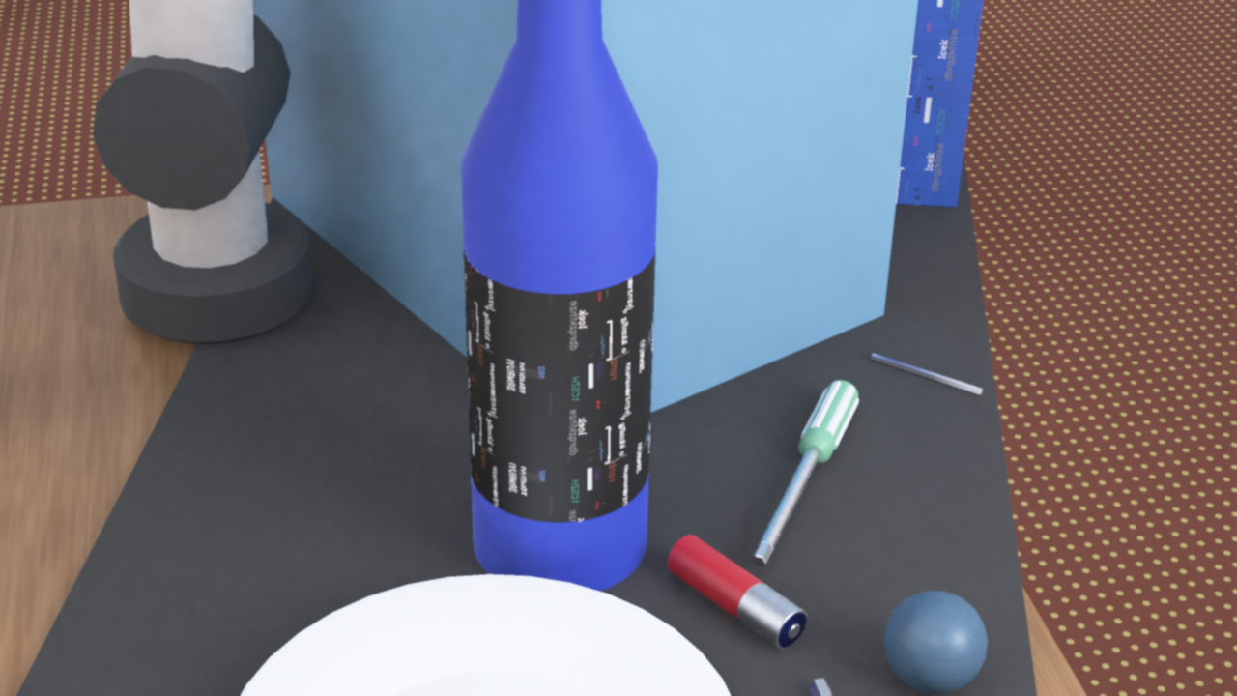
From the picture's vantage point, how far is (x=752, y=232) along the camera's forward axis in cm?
89.7

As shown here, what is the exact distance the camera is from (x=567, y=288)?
71.3 cm

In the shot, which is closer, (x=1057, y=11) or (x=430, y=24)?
(x=430, y=24)

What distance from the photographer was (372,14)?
2.998ft

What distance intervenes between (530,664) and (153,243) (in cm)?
34.3

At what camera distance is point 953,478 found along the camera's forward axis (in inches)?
34.26

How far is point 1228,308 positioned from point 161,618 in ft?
6.678

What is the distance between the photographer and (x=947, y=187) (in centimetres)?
108.2

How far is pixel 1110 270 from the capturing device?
2621 mm

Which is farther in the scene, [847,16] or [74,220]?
[74,220]

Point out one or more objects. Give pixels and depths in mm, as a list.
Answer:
- ball (935, 642): 727 mm
- battery (737, 592): 776 mm

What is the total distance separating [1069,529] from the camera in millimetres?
2134

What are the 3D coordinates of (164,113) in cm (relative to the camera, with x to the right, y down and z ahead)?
(-21.4, -11.1, 89.1)

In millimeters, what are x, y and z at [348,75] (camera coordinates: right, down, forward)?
(-137, -138, 957)

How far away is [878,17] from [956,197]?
0.740 ft

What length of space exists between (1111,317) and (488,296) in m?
1.924

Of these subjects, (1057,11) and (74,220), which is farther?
(1057,11)

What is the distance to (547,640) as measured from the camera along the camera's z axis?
75.8cm
